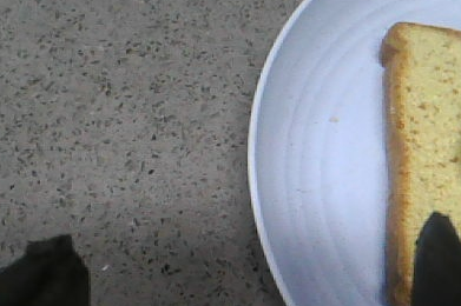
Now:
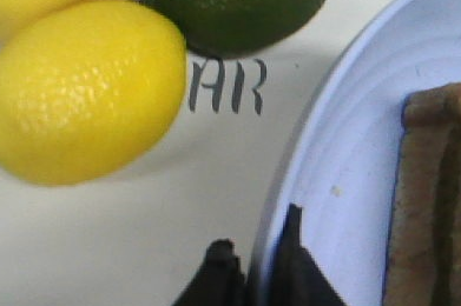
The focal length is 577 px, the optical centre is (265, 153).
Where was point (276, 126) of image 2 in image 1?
out of view
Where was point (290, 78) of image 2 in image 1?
out of view
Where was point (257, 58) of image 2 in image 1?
out of view
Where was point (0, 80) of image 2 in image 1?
out of view
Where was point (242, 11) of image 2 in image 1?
out of view
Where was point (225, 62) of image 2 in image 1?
out of view
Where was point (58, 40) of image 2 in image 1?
out of view
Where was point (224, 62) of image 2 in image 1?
out of view
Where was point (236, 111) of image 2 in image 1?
out of view
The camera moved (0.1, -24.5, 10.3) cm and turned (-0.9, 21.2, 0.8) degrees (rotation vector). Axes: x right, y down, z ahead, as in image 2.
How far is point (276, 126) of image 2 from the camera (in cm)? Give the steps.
In image 1: out of view, so can't triangulate
Estimated depth ~ 28.0 cm
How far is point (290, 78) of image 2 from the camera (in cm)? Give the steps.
In image 1: out of view, so can't triangulate
Estimated depth ~ 29.5 cm
